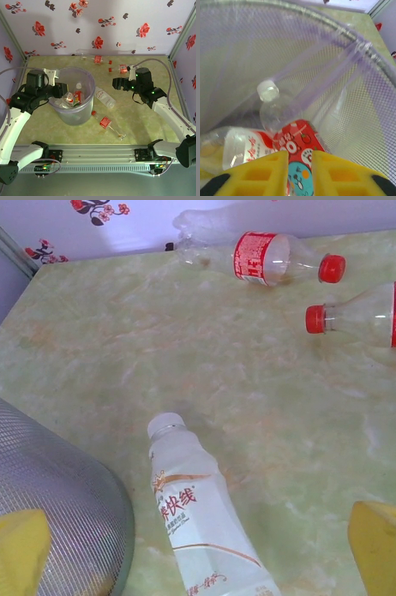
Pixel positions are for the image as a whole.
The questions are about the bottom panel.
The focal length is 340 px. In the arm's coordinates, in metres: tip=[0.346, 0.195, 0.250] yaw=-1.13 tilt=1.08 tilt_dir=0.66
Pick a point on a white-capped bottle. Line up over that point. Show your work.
White-capped bottle: pixel (193, 510)
Spot straight below the gripper: (309, 582)
Error right in the image: about -0.072 m
Error up in the image: about 0.051 m
Image right, in the arm's axes = (cos(yaw), sin(yaw)) = (cos(-1.13), sin(-1.13)) = (0.427, -0.904)
Image up, in the arm's axes = (-sin(yaw), cos(yaw)) = (0.904, 0.427)
Move = error right * image right + error up * image up = -0.072 * (0.427, -0.904) + 0.051 * (0.904, 0.427) = (0.015, 0.087) m
Goal = tip + move = (0.346, 0.195) + (0.015, 0.087) = (0.361, 0.282) m
Length of the move = sqrt(0.015^2 + 0.087^2) = 0.088 m
Already lined up (within 0.02 m)? 0.088 >= 0.02, so no
